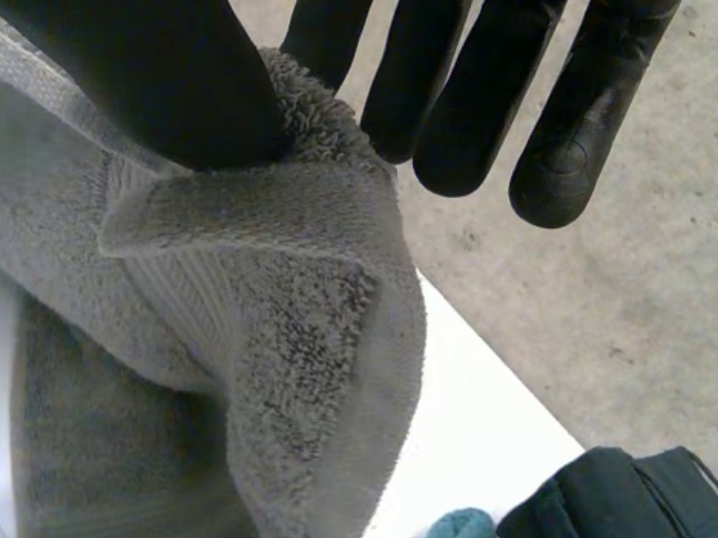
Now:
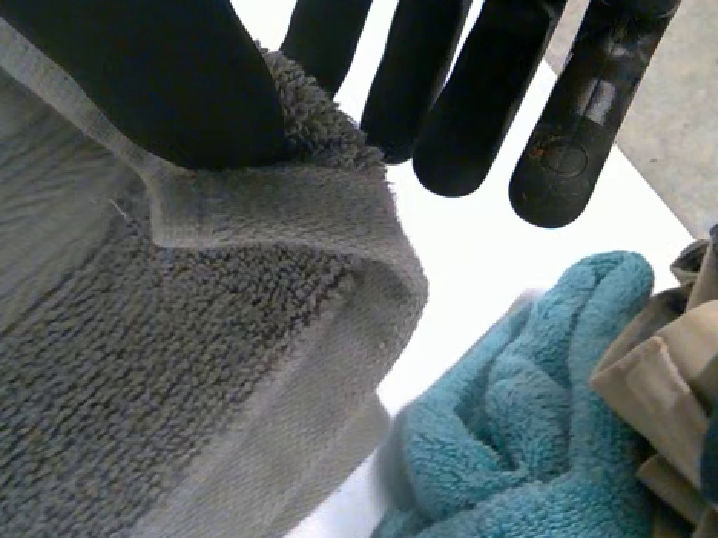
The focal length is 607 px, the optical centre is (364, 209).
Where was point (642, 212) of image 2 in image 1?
[538, 440]
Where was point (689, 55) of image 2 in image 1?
[562, 301]
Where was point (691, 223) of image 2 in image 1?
[585, 441]
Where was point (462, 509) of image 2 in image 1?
out of view
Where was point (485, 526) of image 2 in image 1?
out of view
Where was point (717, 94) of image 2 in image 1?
[588, 332]
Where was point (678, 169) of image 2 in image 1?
[569, 395]
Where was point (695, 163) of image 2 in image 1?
[582, 390]
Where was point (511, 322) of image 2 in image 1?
out of view
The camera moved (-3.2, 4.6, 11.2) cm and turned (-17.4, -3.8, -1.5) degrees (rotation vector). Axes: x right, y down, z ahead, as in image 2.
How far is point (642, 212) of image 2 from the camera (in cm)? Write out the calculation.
In image 1: (538, 440)
Lens distortion: small
Corrected for the turn = (538, 440) rotated by (17.4, 3.8, 1.5) degrees = (566, 253)
Shift in x = 566 - 642 = -76 px
Pixels from centre = 566 - 364 = 202 px
Depth = (focal length × move right - pixels from centre × move ahead) / shift = (607 × (-3.2) - 202 × 11.2) / (-76) = (-1942.4 - 2262.4) / (-76) = -4204.8 / (-76) = 55.3 cm
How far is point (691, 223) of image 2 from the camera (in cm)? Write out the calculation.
In image 1: (585, 441)
Lens distortion: small
Corrected for the turn = (585, 441) rotated by (17.4, 3.8, 1.5) degrees = (612, 255)
Shift in x = 612 - 691 = -79 px
Pixels from centre = 612 - 364 = 248 px
Depth = (focal length × move right - pixels from centre × move ahead) / shift = (607 × (-3.2) - 248 × 11.2) / (-79) = (-1942.4 - 2777.6) / (-79) = -4720 / (-79) = 59.7 cm
